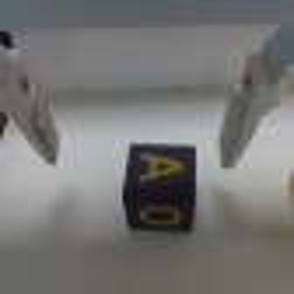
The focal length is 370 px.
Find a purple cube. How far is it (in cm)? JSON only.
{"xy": [159, 190], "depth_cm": 17.7}
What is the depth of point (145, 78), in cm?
26.1
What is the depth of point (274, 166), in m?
0.223
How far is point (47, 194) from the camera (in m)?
0.218
